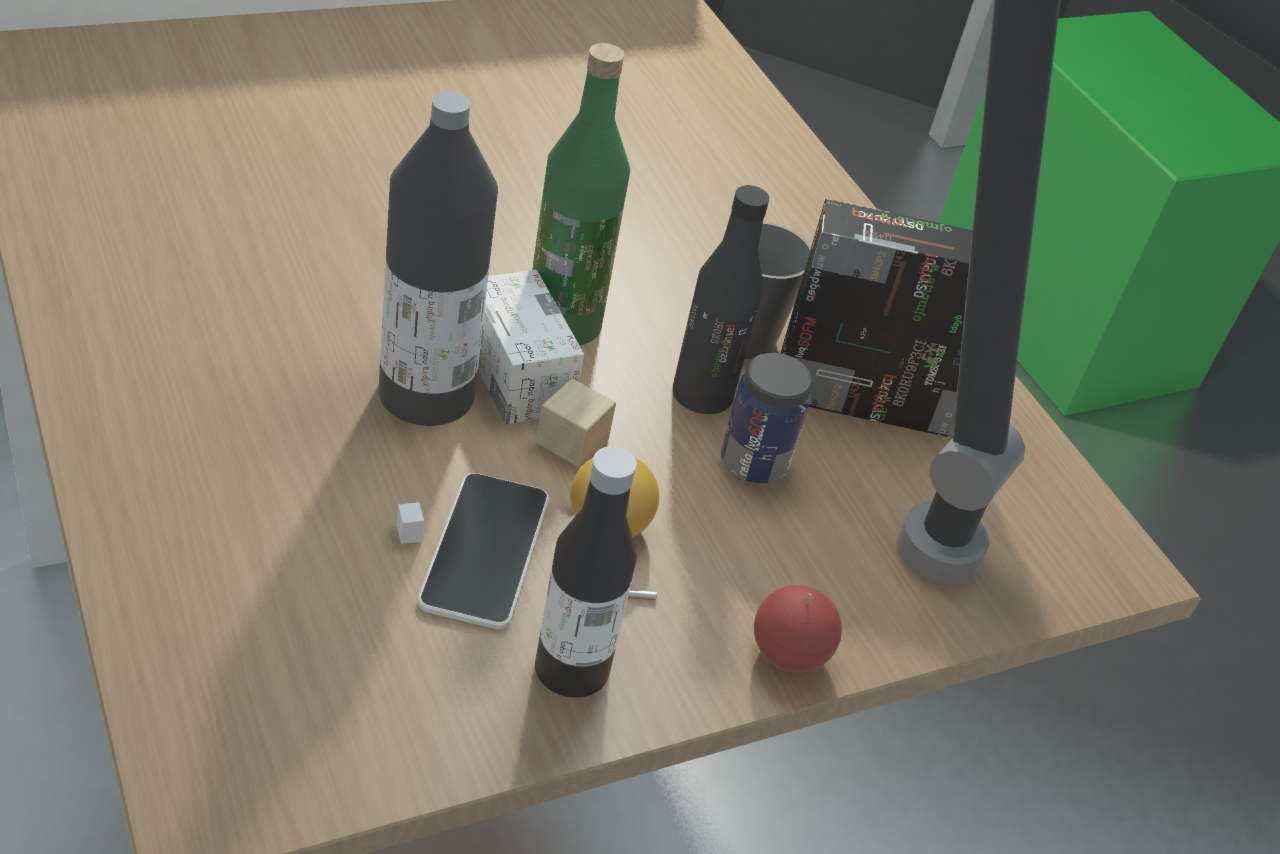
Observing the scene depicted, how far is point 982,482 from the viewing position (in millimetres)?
1257

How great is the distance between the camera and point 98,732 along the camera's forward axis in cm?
214.0

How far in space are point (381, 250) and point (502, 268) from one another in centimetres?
12.3

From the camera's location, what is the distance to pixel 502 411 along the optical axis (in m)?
1.402

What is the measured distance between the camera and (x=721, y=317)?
1376mm

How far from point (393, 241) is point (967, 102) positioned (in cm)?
252.1

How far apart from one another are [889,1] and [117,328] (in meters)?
2.595

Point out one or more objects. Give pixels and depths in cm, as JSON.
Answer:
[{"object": "jar", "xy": [767, 418], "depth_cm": 133.8}, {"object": "bottle", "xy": [589, 583], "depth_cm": 110.4}]

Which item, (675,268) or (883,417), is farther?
(675,268)

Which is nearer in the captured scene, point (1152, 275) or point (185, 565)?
point (185, 565)

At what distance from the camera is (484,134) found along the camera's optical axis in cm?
173.5

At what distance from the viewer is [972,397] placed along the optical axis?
1.231 metres

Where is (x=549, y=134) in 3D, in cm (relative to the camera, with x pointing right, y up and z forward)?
(-10.3, 33.3, 175.6)

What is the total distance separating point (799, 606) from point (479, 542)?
27.3 cm

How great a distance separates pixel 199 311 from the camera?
1.449 metres

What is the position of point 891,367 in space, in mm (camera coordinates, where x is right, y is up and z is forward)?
(235, 56, 1439)

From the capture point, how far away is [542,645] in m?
1.181
